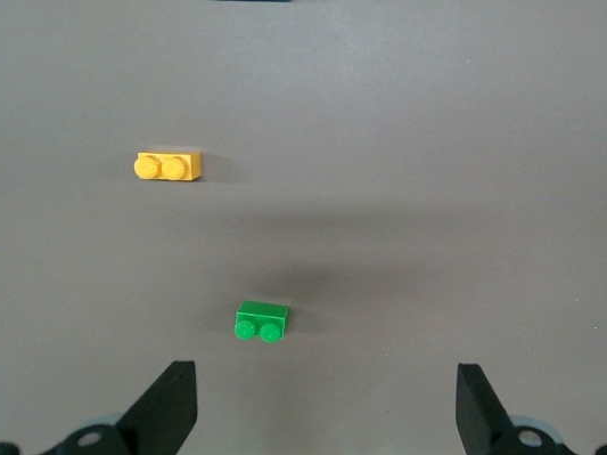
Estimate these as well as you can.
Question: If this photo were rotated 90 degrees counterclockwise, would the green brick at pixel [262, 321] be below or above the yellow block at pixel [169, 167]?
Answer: above

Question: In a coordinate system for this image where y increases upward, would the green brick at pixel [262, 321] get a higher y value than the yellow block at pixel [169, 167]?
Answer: no

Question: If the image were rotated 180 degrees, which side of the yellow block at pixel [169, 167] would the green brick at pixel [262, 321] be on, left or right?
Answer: left

